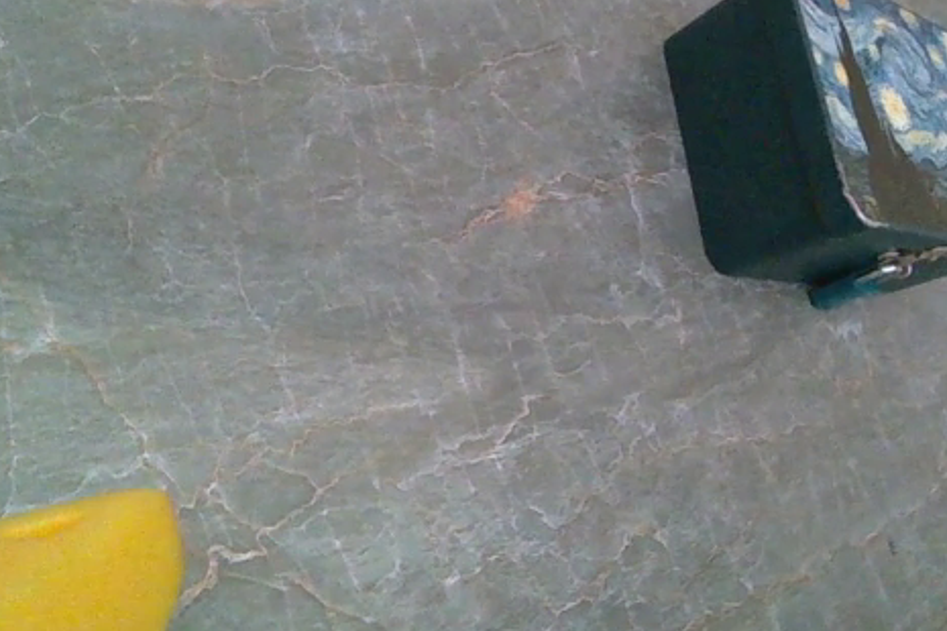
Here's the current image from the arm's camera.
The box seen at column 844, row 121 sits 26.3 cm from the gripper's fingertips.
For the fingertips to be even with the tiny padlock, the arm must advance 25.6 cm.
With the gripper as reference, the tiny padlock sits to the right.
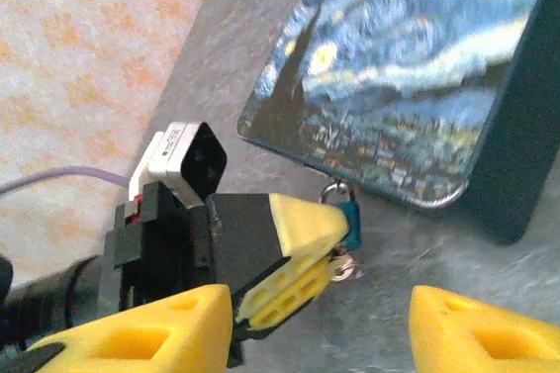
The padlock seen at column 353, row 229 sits 10.8 cm from the gripper's fingertips.
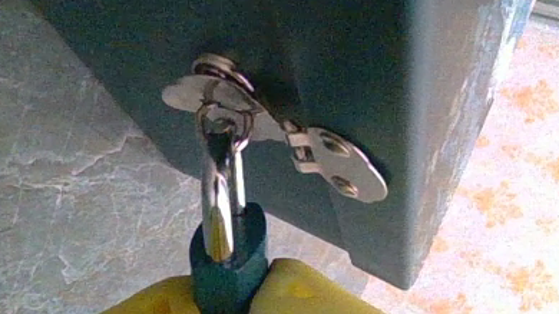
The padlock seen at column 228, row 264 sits 1.9 cm from the gripper's fingertips.
